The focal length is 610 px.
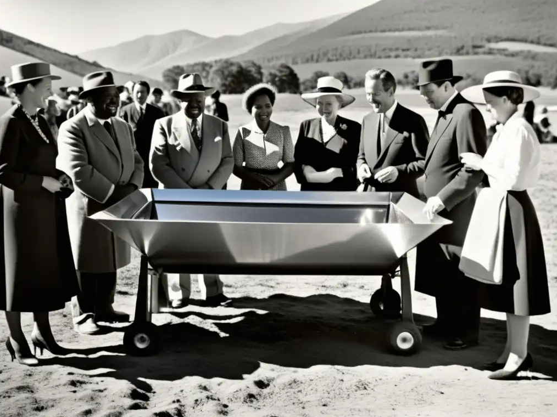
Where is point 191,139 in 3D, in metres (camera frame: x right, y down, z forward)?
(-0.64, -0.51, 4.48)

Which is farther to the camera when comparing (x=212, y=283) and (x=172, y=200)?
(x=212, y=283)

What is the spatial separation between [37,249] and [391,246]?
79.2 inches

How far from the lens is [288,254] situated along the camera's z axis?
344 centimetres

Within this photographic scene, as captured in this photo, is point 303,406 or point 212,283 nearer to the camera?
point 303,406

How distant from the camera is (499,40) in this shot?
2588cm

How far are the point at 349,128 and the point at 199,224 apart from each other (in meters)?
1.71

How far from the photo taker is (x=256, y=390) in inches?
128

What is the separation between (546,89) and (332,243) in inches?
837

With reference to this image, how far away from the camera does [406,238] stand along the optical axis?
3.27m

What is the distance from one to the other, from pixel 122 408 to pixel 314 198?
1.84 m

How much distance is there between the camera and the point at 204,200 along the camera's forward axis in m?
4.10

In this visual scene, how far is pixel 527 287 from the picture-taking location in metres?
3.24

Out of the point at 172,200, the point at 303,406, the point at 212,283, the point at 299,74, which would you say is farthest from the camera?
the point at 299,74

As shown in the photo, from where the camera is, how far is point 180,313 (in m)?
4.55

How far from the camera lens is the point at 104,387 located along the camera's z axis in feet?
10.6

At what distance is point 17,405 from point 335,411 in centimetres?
157

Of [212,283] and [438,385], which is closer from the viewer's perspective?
[438,385]

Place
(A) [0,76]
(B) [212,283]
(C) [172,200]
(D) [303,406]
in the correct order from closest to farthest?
(D) [303,406], (C) [172,200], (B) [212,283], (A) [0,76]

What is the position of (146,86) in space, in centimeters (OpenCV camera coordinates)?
(-151, -139, 701)

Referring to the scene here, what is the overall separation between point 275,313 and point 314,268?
113 centimetres

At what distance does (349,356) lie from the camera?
3754mm

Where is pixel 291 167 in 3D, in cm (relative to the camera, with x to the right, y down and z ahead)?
(10, -31, 457)
